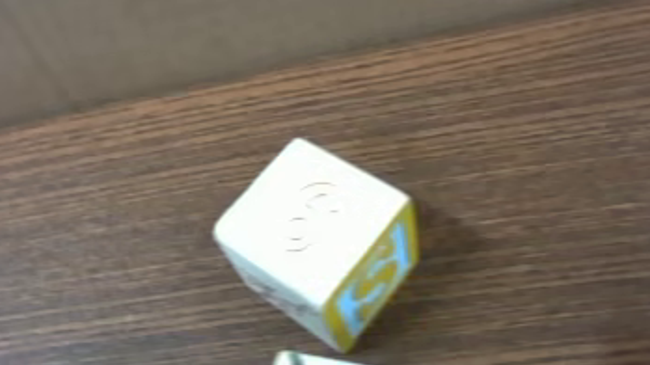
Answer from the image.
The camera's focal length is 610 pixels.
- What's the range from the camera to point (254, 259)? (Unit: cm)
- It's about 12.5 centimetres away.
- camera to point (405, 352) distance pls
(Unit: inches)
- About 5.4 inches.
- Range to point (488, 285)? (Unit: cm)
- The depth is 14.4 centimetres.
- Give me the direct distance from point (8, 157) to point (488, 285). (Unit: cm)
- 15.7 centimetres
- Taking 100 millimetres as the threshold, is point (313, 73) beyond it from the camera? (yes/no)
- yes
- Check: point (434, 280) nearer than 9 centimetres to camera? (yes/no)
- no
